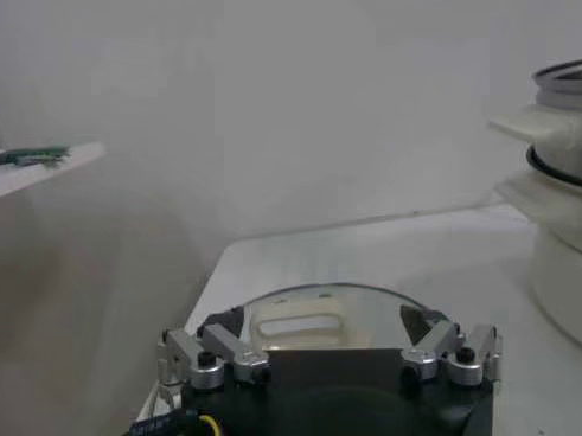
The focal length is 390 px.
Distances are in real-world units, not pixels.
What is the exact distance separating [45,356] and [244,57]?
27.83 inches

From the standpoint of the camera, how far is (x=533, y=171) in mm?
327

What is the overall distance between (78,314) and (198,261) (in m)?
0.271

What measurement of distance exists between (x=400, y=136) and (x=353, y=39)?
159 mm

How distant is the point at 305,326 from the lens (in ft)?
1.069

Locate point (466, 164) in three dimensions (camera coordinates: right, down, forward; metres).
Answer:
(0.280, -0.086, 0.611)

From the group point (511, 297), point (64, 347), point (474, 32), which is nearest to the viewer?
point (511, 297)

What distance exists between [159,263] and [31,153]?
32.3cm

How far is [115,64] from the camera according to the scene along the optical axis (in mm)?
593

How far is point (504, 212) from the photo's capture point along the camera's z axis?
59.4 cm

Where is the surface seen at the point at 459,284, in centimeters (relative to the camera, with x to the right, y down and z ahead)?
(19.4, 7.7, 44.0)

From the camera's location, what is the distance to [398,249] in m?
0.544

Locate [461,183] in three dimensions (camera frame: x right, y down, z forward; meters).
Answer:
(0.277, -0.057, 0.622)

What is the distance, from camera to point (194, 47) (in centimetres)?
57.7

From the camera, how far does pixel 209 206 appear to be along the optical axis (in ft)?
2.186

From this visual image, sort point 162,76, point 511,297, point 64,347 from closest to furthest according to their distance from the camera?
point 511,297 < point 162,76 < point 64,347

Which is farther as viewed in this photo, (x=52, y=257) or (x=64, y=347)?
(x=64, y=347)

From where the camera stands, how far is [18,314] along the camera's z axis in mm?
766

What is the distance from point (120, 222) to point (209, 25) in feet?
1.172

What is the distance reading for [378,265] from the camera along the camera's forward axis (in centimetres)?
51.0

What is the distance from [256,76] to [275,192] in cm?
18.3

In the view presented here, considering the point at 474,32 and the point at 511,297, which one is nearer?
the point at 511,297

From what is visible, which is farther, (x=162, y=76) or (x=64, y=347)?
(x=64, y=347)
